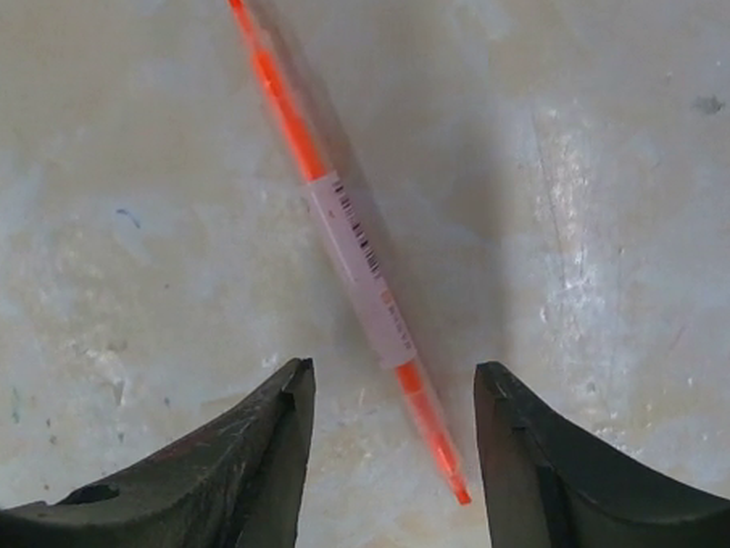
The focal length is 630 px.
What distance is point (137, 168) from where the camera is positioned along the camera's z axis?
0.156 m

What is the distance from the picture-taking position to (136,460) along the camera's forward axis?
178mm

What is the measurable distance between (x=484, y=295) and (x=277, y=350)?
5.5 cm

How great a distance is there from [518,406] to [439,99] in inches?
2.90

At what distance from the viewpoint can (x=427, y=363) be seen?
0.531ft

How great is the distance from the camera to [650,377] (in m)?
0.157

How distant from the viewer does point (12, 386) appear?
6.92 inches

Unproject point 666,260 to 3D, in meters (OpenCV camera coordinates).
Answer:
(0.073, -0.003, 0.148)

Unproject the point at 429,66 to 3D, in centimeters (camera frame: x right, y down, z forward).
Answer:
(1.5, -4.7, 14.2)

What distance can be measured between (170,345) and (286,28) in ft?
0.276

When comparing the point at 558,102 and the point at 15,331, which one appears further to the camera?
the point at 15,331

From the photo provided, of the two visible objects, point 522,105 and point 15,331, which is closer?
point 522,105

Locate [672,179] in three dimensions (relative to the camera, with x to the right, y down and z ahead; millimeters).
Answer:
(72, -22, 143)

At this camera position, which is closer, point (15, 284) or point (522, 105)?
point (522, 105)

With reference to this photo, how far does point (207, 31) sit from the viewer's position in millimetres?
145

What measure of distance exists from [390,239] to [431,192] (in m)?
0.015

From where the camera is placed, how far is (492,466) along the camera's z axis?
0.112m

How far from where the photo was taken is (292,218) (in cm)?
15.5

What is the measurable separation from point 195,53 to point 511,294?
0.093 metres

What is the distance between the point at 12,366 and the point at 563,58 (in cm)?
16.0

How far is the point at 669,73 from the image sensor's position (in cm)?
13.7
